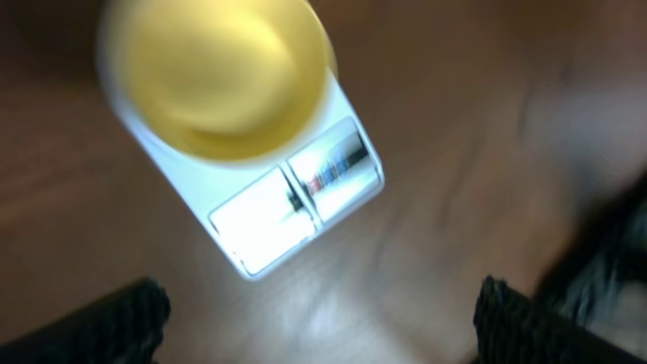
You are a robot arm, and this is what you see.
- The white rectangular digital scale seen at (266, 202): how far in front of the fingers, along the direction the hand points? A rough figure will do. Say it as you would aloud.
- sixteen centimetres
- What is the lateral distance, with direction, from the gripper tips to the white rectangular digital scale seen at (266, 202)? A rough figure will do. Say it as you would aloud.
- five centimetres to the left
